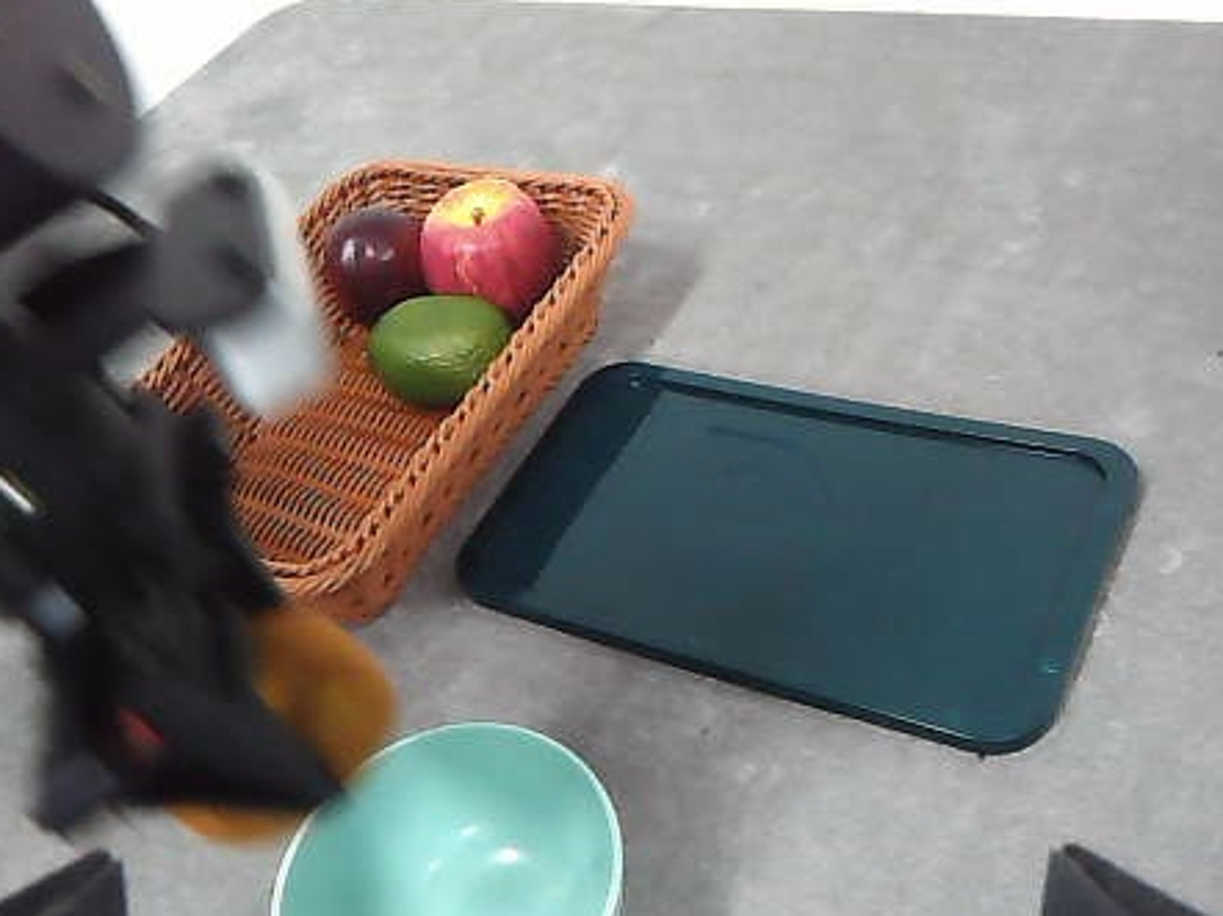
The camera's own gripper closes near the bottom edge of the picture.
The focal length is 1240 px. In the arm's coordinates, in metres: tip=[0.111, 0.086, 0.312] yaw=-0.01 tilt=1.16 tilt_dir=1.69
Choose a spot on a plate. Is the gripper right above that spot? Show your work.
Plate: at (798, 554)
Spot straight below the gripper: below the image
Offset right in the image ≈ 0.016 m
Offset up in the image ≈ 0.319 m
Image right, in the arm's axes = (cos(yaw), sin(yaw)) = (cos(-0.01), sin(-0.01)) = (1.000, -0.010)
Image up, in the arm's axes = (-sin(yaw), cos(yaw)) = (0.010, 1.000)
Move = offset right * image right + offset up * image up = 0.016 * (1.000, -0.010) + 0.319 * (0.010, 1.000) = (0.019, 0.319) m
Goal = tip + move = (0.111, 0.086) + (0.019, 0.319) = (0.130, 0.405) m
Distance to move = sqrt(0.019^2 + 0.319^2) = 0.320 m
Lined up (within 0.02 m)? 0.320 >= 0.02, so no
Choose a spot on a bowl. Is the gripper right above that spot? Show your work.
Bowl: at (449, 884)
Spot straight below the gripper: below the image
Offset right in the image ≈ -0.129 m
Offset up in the image ≈ 0.180 m
Image right, in the arm's axes = (cos(yaw), sin(yaw)) = (cos(-0.01), sin(-0.01)) = (1.000, -0.010)
Image up, in the arm's axes = (-sin(yaw), cos(yaw)) = (0.010, 1.000)
Move = offset right * image right + offset up * image up = -0.129 * (1.000, -0.010) + 0.180 * (0.010, 1.000) = (-0.127, 0.181) m
Goal = tip + move = (0.111, 0.086) + (-0.127, 0.181) = (-0.016, 0.267) m
Distance to move = sqrt((-0.127)^2 + 0.181^2) = 0.221 m
Lined up (within 0.02 m)? 0.221 >= 0.02, so no
